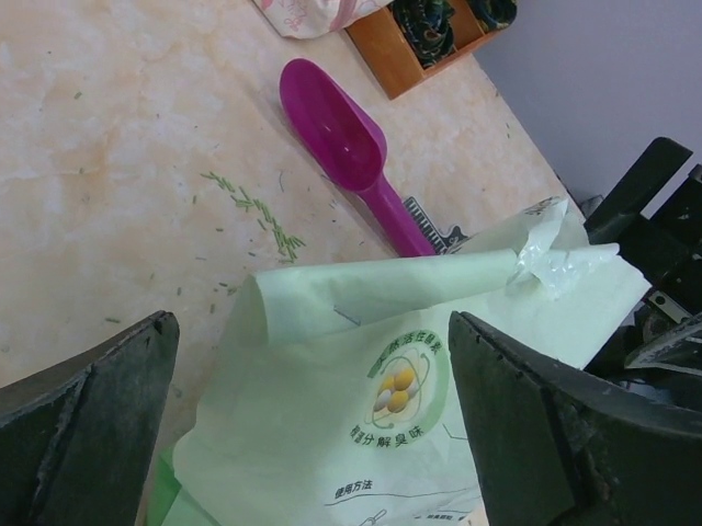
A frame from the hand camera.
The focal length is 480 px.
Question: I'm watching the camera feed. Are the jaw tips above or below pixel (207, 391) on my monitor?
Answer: Above

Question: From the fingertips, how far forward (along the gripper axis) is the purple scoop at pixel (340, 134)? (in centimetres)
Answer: Approximately 26.1 cm

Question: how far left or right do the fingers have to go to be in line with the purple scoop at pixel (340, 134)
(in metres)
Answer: 0.024 m to the right

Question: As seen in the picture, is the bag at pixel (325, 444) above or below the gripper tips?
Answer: Below

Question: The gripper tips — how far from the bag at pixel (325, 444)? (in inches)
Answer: Approximately 1.6 in

